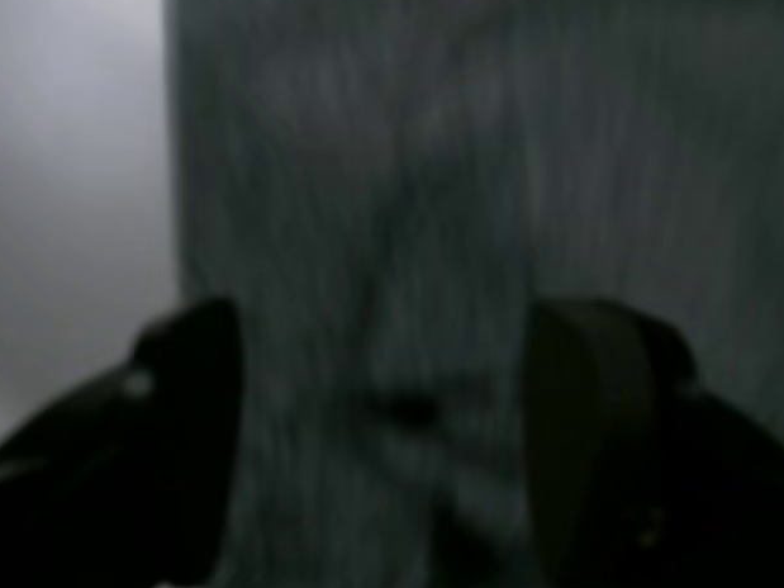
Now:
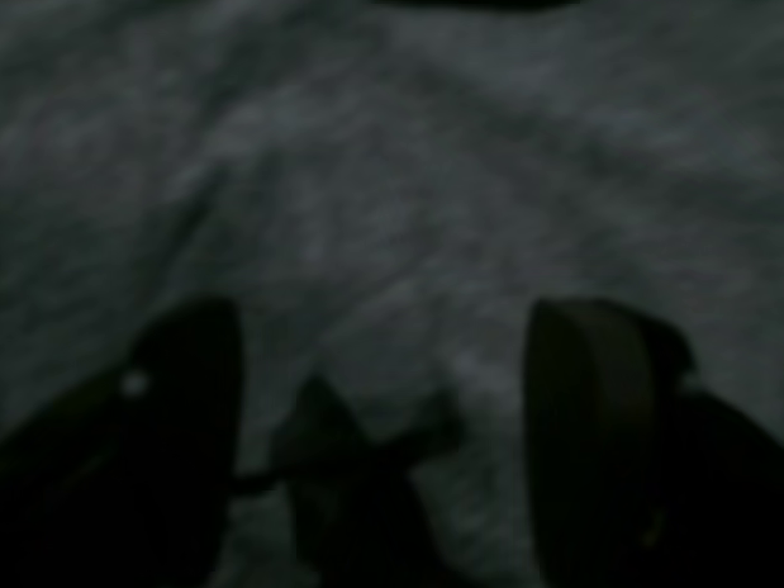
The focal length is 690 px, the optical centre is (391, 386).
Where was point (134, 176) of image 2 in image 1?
[385, 136]
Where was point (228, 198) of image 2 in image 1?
[462, 160]
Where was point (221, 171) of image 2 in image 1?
[455, 137]
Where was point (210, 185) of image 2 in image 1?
[447, 148]
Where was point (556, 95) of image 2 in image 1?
[747, 91]
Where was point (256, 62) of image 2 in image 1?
[493, 45]
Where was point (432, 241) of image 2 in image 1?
[628, 209]
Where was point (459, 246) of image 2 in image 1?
[650, 215]
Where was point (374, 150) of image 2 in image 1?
[586, 128]
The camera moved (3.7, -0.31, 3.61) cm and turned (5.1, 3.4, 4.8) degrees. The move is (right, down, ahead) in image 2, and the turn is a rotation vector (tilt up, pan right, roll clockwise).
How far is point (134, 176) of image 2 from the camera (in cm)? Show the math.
In image 1: (385, 136)
Lens distortion: small
Corrected for the turn = (385, 136) rotated by (-5.1, -3.4, -4.8) degrees = (327, 206)
Disparity in x = 327 - 134 = 193 px
Pixels from centre = 327 - 391 = -64 px
Depth = (focal length · move right - pixels from centre · move ahead) / disparity = (690 · 3.7 - (-64) · 3.61) / 193 = (2553 - (-231.04)) / 193 = 2784.04 / 193 = 14.4 cm
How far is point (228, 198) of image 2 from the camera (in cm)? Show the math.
In image 1: (462, 160)
Lens distortion: small
Corrected for the turn = (462, 160) rotated by (-5.1, -3.4, -4.8) degrees = (404, 224)
Disparity in x = 404 - 228 = 176 px
Pixels from centre = 404 - 391 = 13 px
Depth = (focal length · move right - pixels from centre · move ahead) / disparity = (690 · 3.7 - 13 · 3.61) / 176 = (2553 - 46.93) / 176 = 2506.07 / 176 = 14.2 cm
